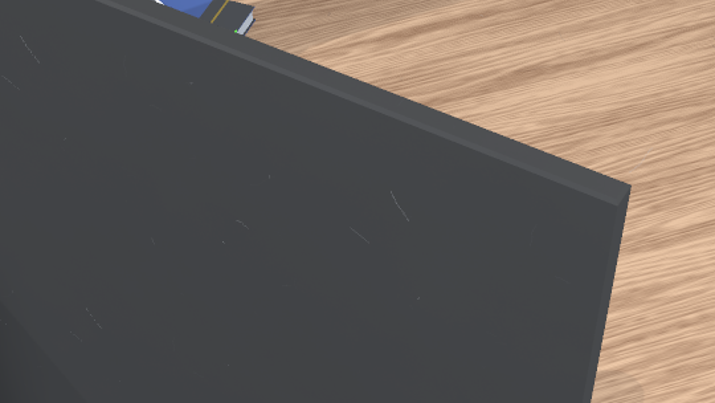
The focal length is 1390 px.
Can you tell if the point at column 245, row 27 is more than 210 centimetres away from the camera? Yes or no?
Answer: No
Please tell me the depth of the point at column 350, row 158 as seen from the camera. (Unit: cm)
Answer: Estimated at 37.2 centimetres.
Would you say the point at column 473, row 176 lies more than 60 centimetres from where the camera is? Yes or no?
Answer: No
